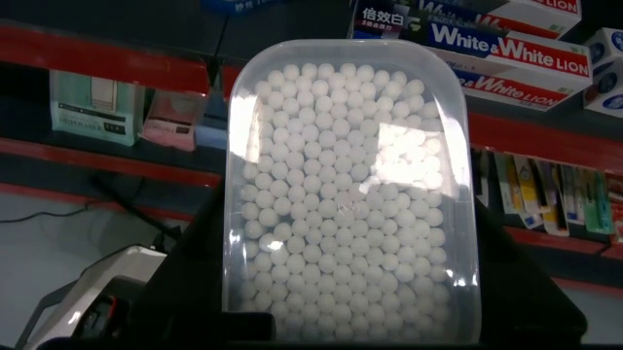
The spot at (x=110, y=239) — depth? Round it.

109 centimeters

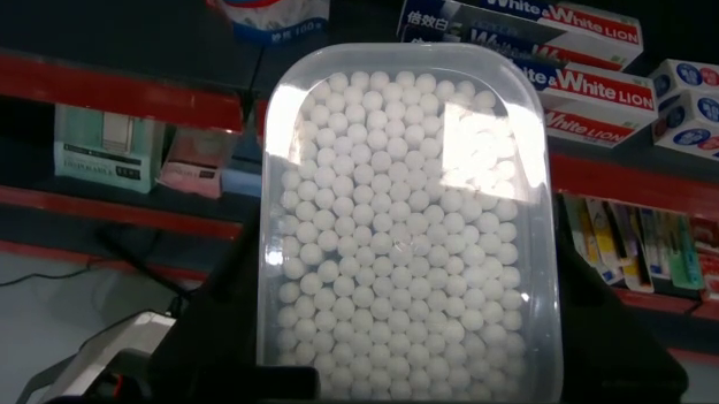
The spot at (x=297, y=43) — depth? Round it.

37 centimeters

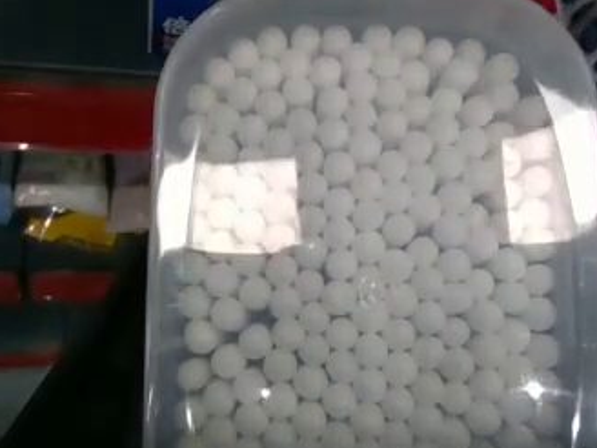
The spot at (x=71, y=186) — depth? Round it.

67 centimeters

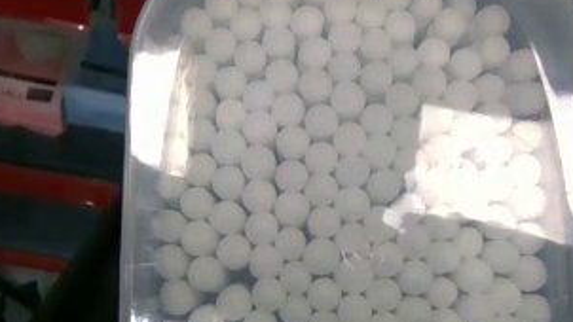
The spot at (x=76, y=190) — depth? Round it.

72 centimeters

